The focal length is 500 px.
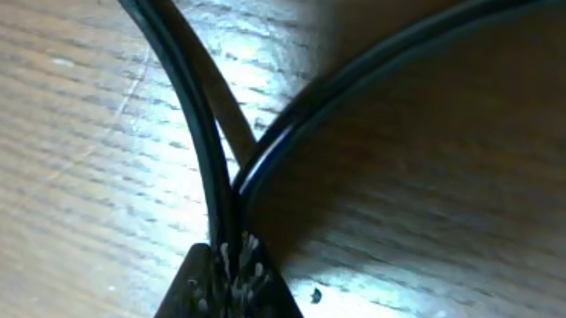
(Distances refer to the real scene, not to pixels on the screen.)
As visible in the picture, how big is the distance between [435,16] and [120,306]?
0.093m

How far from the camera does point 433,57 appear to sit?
2.78 inches

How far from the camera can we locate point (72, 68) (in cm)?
8.7

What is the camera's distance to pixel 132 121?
0.089 metres

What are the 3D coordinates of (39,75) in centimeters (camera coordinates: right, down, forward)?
(-4.7, -1.6, 9.0)

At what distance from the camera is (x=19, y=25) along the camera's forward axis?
0.280ft

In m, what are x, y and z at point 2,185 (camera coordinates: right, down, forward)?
(-0.065, 0.006, 0.108)

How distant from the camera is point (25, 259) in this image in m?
0.118

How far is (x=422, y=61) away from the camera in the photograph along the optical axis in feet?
0.234

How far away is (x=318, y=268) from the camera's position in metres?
0.094

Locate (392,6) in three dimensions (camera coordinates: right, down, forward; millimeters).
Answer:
(15, -21, 69)

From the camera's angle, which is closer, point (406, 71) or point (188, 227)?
point (406, 71)

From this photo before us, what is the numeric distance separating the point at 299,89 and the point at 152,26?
2.6cm

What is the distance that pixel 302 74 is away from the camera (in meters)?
0.077

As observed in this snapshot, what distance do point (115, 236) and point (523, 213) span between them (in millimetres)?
76

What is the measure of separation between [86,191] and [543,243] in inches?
3.24

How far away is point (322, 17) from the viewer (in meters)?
0.072

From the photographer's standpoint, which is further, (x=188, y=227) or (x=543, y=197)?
(x=188, y=227)

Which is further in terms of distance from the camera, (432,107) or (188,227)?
(188,227)
